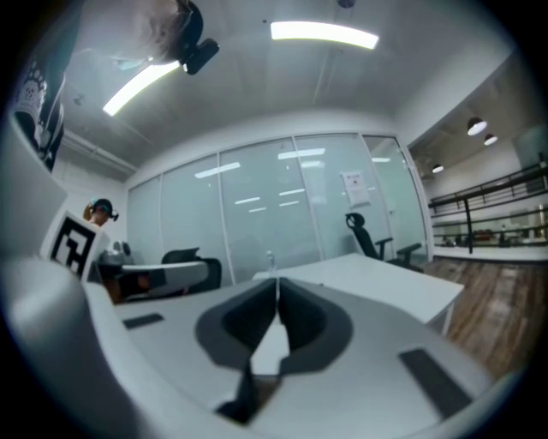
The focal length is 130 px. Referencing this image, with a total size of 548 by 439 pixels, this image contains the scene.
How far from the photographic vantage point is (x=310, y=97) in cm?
172.4

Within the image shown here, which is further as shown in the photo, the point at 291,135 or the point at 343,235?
the point at 291,135

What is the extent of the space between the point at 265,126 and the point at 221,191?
1.156 metres

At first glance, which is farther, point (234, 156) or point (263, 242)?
point (234, 156)

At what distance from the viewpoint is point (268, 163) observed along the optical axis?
159.1 centimetres

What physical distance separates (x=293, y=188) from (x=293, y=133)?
2.745 feet

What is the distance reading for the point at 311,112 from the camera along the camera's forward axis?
1.687 meters

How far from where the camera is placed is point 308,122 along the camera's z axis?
1.666 m

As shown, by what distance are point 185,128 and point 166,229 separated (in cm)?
181.4

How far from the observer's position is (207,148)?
5.552 ft

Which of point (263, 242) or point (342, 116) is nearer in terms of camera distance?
point (263, 242)

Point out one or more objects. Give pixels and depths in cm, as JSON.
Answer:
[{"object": "white paper notice", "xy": [354, 184], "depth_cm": 149.5}]

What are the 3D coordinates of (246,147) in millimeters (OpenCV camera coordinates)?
(-429, -955, 1647)

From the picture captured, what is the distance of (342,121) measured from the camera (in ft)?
5.399

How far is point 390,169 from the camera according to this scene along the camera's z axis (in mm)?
1525

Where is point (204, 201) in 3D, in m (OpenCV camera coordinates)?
(-0.965, -0.192, 1.570)

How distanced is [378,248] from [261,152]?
1984 millimetres

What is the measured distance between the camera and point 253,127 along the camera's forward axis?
5.565ft
